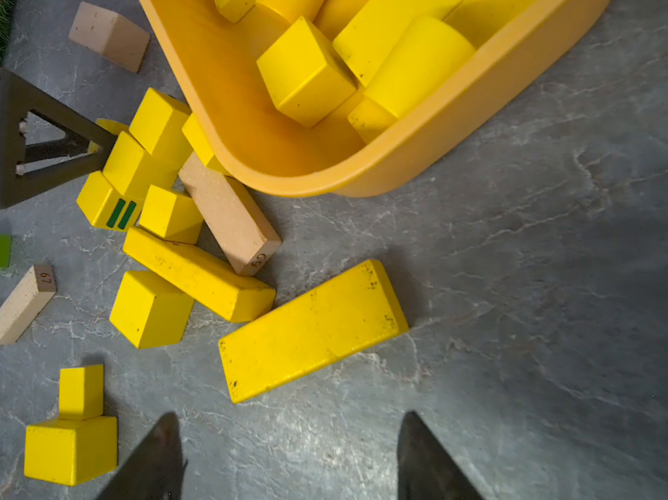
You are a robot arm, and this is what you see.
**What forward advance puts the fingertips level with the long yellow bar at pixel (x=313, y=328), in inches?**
2.7 inches

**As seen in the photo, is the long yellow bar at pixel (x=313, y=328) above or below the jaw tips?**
above

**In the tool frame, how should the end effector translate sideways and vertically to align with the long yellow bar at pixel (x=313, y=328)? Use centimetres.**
right by 1.1 centimetres and down by 3.0 centimetres

